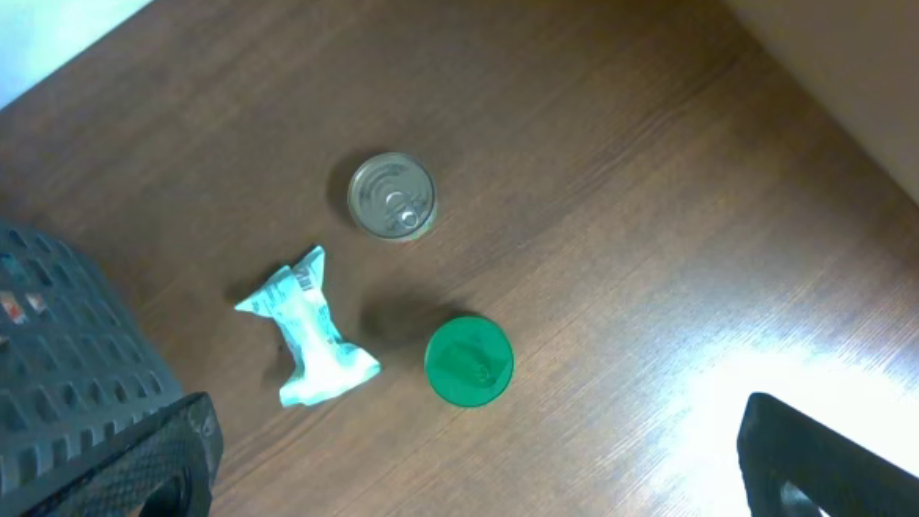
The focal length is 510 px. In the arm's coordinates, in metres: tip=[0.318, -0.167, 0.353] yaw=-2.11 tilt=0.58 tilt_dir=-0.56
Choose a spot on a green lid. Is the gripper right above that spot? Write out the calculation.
Green lid: at (472, 357)
Going straight down, the gripper lands at: (478, 340)
Offset right in the picture ≈ -0.004 m
Offset up in the picture ≈ -0.012 m
Picture right, in the arm's axes = (cos(yaw), sin(yaw)) = (cos(-2.11), sin(-2.11)) = (-0.513, -0.858)
Picture up, in the arm's axes = (-sin(yaw), cos(yaw)) = (0.858, -0.513)
Move = offset right × picture right + offset up × picture up = -0.004 × (-0.513, -0.858) + (-0.012) × (0.858, -0.513) = (-0.008, 0.010) m
Goal = tip + move = (0.318, -0.167) + (-0.008, 0.010) = (0.310, -0.157) m
Length of the move = √((-0.008)² + 0.010²) = 0.013 m
Lined up (within 0.02 m)? 0.013 < 0.02, so yes
